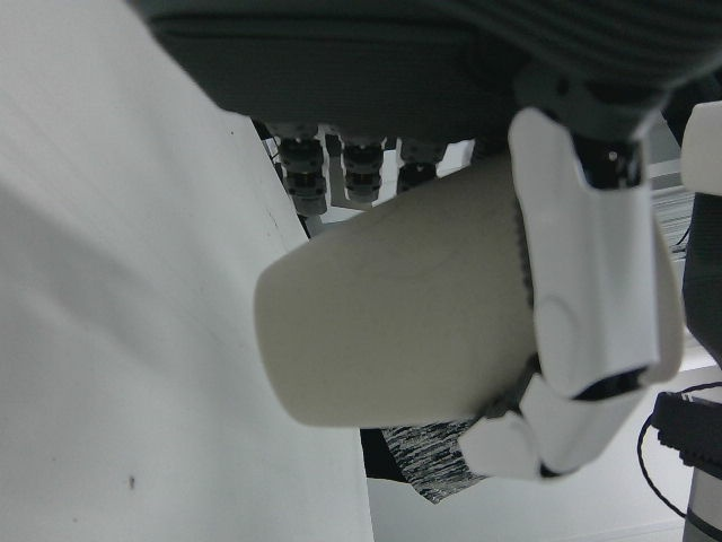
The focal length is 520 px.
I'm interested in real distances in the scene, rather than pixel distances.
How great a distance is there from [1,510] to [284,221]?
68.0cm

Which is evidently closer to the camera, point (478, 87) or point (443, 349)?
point (478, 87)

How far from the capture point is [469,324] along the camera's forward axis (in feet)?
0.36

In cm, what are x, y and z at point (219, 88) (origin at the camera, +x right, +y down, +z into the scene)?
(-2.4, -3.0, 8.7)

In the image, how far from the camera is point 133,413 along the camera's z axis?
0.30m

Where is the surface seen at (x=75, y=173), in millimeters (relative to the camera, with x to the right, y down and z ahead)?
(-166, -55, 300)

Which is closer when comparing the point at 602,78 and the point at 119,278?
the point at 602,78

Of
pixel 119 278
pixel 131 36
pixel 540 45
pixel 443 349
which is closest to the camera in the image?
pixel 540 45

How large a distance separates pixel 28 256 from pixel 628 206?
26.2 cm

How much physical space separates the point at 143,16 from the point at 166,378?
31.2cm

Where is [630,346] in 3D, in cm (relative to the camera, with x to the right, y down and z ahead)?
(4.0, 1.2, 7.9)

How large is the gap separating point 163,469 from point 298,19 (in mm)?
313

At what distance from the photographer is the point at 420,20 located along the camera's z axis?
0.07 meters

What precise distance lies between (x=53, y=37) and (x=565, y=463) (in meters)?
0.35

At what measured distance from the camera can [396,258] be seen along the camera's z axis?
0.384 feet

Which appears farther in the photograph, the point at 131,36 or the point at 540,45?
the point at 131,36

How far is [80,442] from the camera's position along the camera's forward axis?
0.25m

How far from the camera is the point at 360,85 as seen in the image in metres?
0.08

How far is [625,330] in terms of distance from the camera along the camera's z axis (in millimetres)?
78

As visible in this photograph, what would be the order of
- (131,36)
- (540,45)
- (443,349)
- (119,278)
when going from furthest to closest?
(131,36), (119,278), (443,349), (540,45)

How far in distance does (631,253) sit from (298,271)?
0.257 ft

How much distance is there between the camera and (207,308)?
17.72 inches

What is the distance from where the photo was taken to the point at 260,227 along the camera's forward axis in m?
0.69
